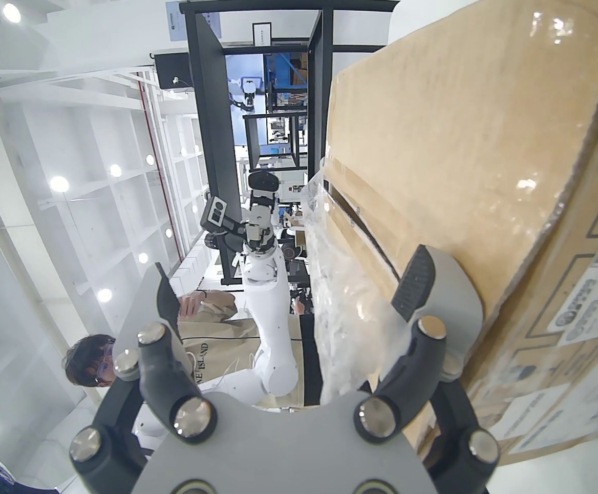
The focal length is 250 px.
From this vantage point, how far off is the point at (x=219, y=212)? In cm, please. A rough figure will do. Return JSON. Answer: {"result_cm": 50}
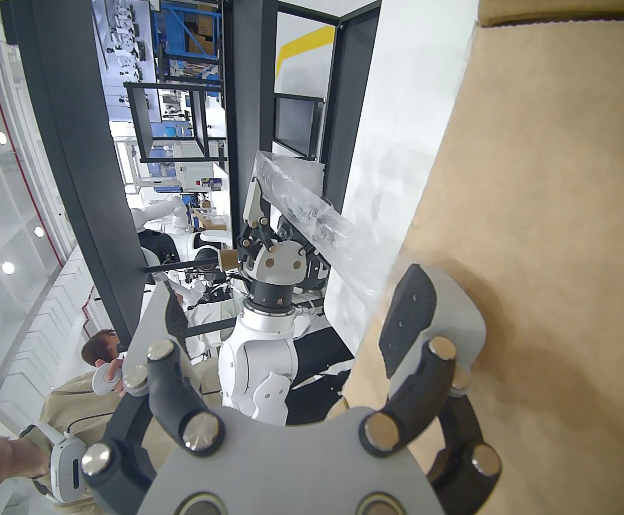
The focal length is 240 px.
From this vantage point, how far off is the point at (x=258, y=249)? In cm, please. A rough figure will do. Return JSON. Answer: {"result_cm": 29}
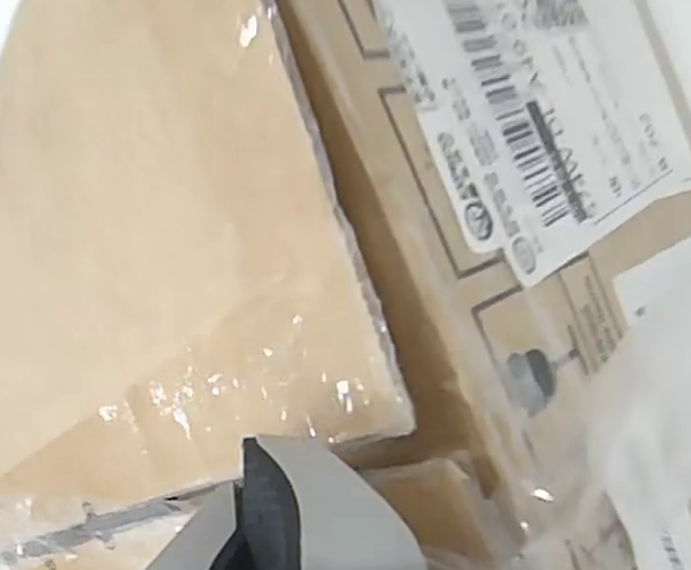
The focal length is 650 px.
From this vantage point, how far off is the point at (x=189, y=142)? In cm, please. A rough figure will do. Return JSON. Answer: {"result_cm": 13}
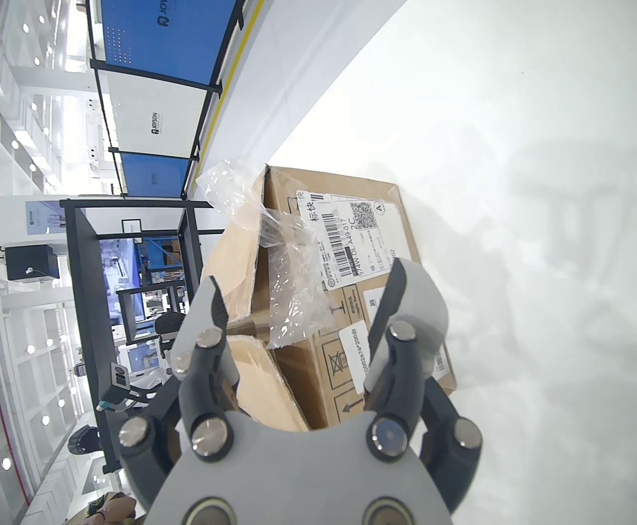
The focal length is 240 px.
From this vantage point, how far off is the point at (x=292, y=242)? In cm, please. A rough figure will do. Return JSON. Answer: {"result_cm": 17}
